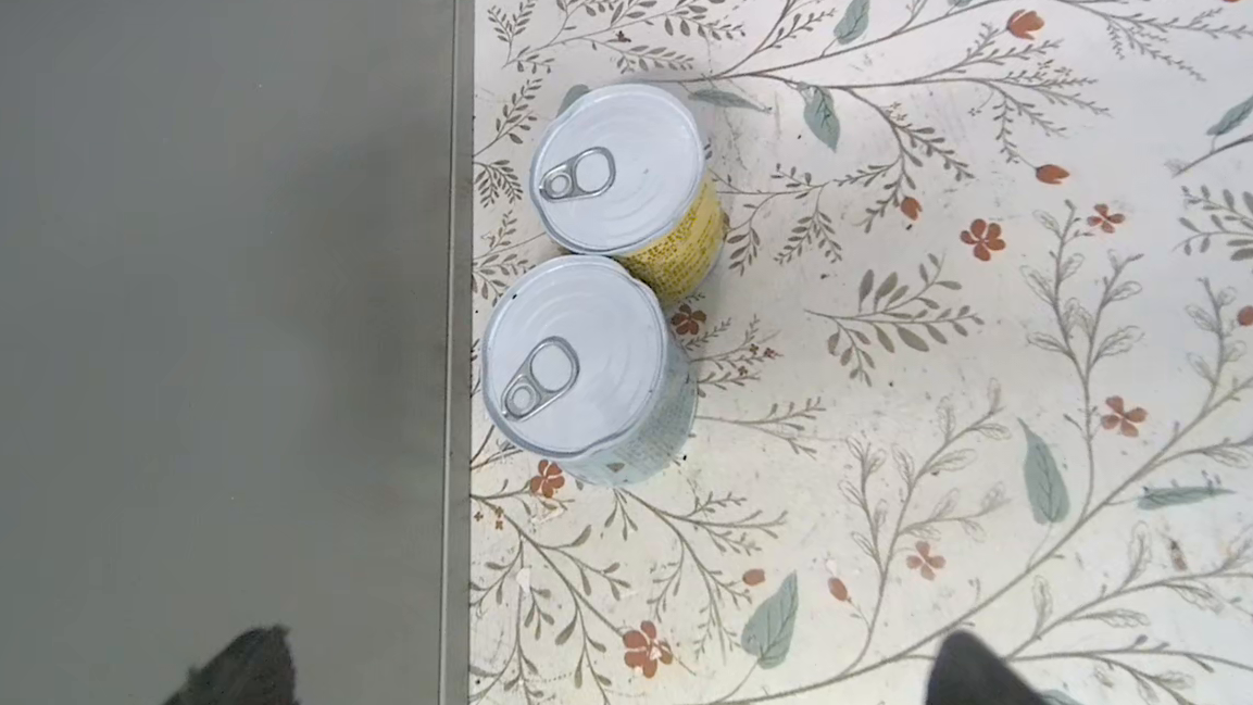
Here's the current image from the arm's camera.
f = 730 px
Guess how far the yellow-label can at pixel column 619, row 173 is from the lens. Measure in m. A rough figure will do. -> Somewhere near 0.30 m.
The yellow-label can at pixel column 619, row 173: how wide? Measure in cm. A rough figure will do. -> The yellow-label can at pixel column 619, row 173: about 9 cm.
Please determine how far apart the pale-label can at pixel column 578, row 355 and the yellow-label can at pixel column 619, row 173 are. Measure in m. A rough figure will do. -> Just about 0.07 m.
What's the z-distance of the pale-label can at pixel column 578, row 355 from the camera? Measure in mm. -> 275 mm.
